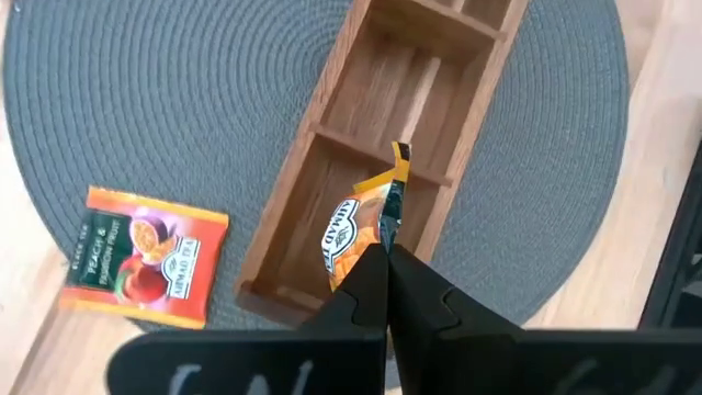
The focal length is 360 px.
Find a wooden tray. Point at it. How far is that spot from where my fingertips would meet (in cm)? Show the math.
Where the fingertips would meet: pixel (386, 262), depth ~ 11.0 cm
Wooden tray: pixel (412, 69), depth ~ 20.7 cm
Forward = object depth - fingertip depth = 20.7 - 11.0 = 9.7 cm
Right of the fingertips ~ 2.5 cm
Down from the fingertips ~ -9.6 cm
Straight-line distance = sqrt(forward**2 + right**2 + down**2) = sqrt(9.7**2 + 2.5**2 + (-9.6)**2) = 13.9 cm
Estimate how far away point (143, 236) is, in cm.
19.3
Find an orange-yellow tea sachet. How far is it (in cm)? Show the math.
Location: (139, 278)
Edges: (76, 245), (214, 275)
Span in pixels = sqrt((214 - 76)**2 + (275 - 245)**2) = 141 px
True span ~ 7.6 cm
Depth = focal length * true span / span in pixels = 360 * 7.6 / 141 = 19.4 cm
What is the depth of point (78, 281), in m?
0.189
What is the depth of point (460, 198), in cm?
21.7
